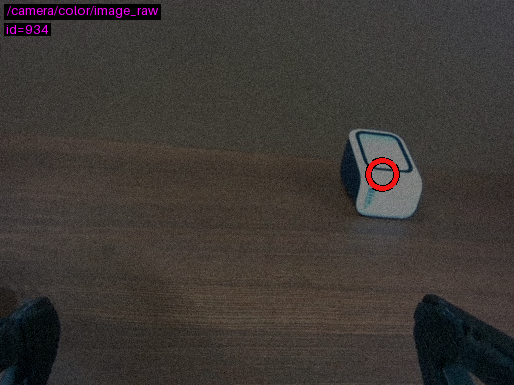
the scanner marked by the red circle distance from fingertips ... 42.5 centimeters
